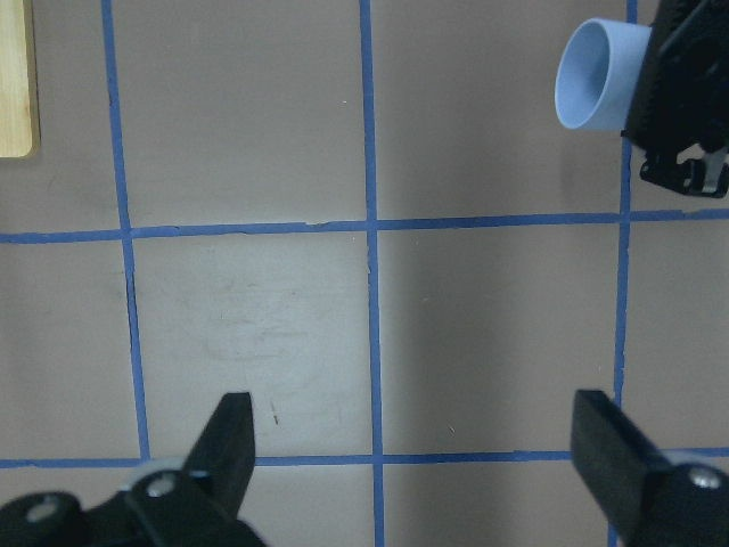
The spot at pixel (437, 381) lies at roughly 516 millimeters from the camera.
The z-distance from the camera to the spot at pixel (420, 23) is 483 millimeters.
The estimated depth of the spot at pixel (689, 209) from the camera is 498 millimeters.
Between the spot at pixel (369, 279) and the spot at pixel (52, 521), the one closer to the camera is the spot at pixel (52, 521).
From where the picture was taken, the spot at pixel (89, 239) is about 508 millimeters away.
